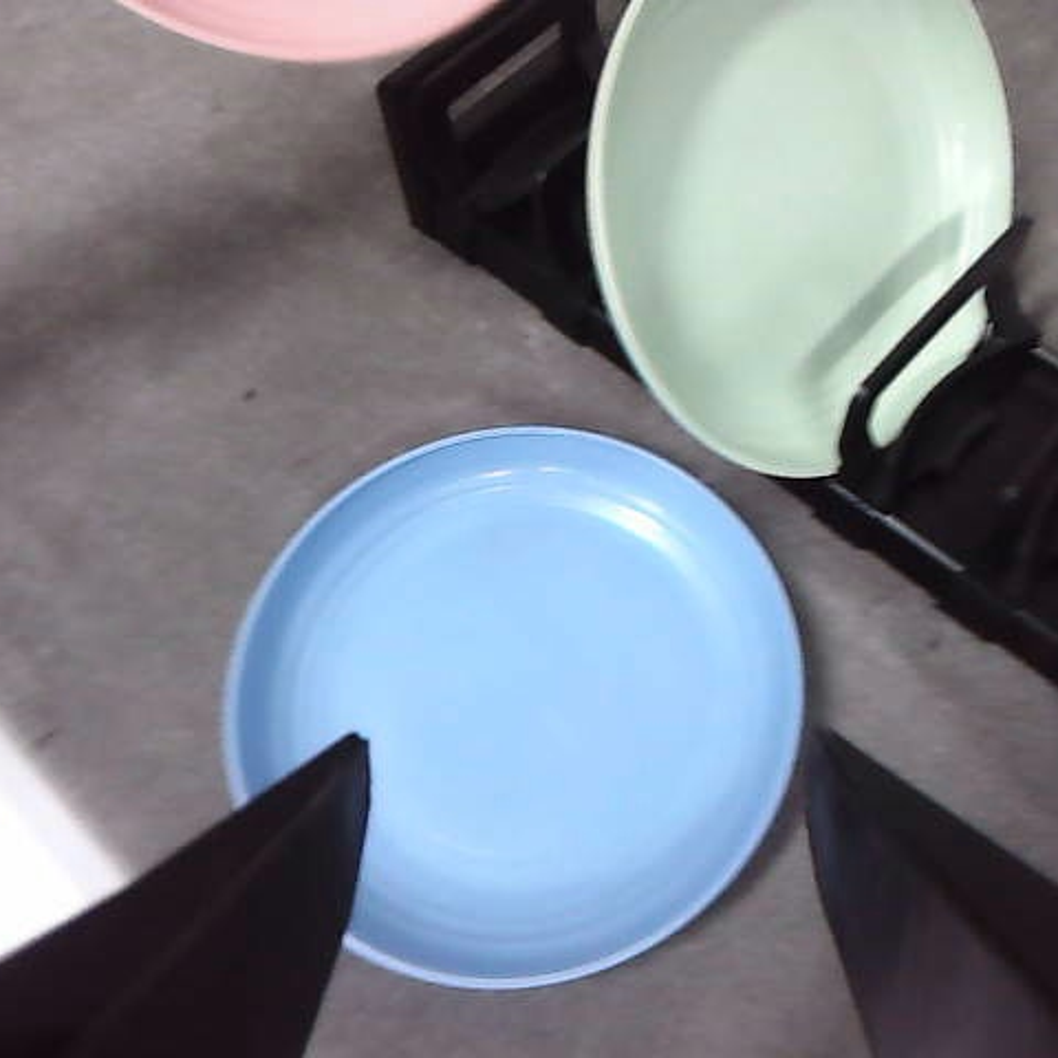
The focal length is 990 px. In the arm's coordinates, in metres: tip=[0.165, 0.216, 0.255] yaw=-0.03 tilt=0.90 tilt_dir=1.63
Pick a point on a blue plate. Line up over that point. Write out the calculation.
Blue plate: pixel (516, 695)
Going straight down, the gripper lands at: (654, 974)
Offset right in the image ≈ -0.047 m
Offset up in the image ≈ 0.092 m
Image right, in the arm's axes = (cos(yaw), sin(yaw)) = (cos(-0.03), sin(-0.03)) = (1.000, -0.030)
Image up, in the arm's axes = (-sin(yaw), cos(yaw)) = (0.030, 1.000)
Move = offset right · image right + offset up · image up = -0.047 · (1.000, -0.030) + 0.092 · (0.030, 1.000) = (-0.044, 0.093) m
Target = tip + move = (0.165, 0.216) + (-0.044, 0.093) = (0.121, 0.309) m
Distance to move = √((-0.044)² + 0.093²) = 0.103 m
Already lined up (within 0.02 m)? 0.103 ≥ 0.02, so no
